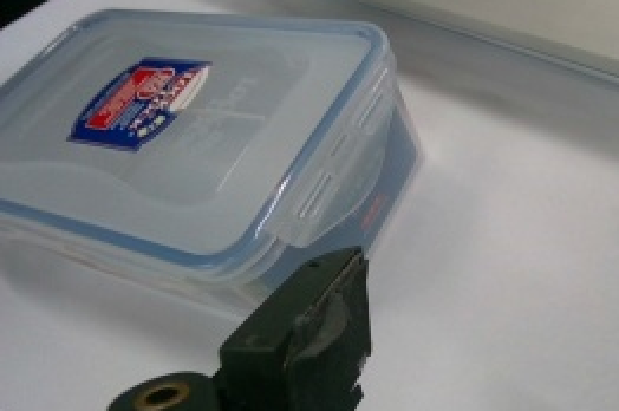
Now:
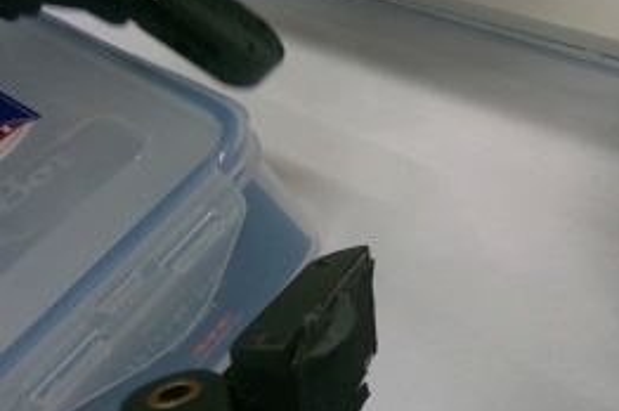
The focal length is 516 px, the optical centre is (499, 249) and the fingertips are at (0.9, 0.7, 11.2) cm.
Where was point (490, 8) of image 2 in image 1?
[563, 45]
